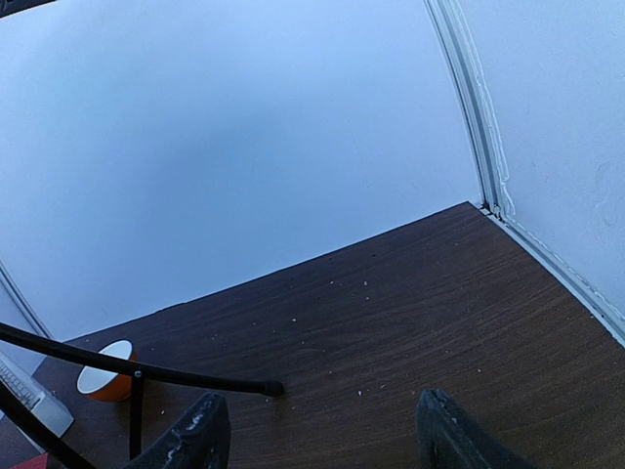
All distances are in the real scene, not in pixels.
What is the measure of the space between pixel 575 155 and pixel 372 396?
0.34m

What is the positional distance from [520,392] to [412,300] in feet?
0.61

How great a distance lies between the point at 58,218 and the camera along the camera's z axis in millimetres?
577

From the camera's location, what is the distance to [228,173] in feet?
1.78

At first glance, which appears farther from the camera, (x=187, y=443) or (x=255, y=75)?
(x=255, y=75)

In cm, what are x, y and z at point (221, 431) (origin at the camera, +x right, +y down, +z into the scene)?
(-2.9, 5.9, 8.4)

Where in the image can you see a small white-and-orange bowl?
[105,384]

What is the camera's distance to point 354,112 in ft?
1.65

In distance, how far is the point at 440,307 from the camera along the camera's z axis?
359mm

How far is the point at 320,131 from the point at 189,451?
502 mm

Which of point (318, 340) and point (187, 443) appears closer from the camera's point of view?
point (187, 443)

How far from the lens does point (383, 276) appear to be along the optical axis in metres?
0.46

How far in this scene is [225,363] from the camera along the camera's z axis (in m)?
0.41

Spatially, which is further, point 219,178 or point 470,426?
point 219,178

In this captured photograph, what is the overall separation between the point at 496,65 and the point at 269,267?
50.7 cm

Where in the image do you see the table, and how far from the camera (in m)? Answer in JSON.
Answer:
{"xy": [322, 441], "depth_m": 0.261}

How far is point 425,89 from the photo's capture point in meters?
0.48

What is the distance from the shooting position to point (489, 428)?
0.680 feet

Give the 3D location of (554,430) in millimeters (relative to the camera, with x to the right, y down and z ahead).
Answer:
(181, 151, 176)
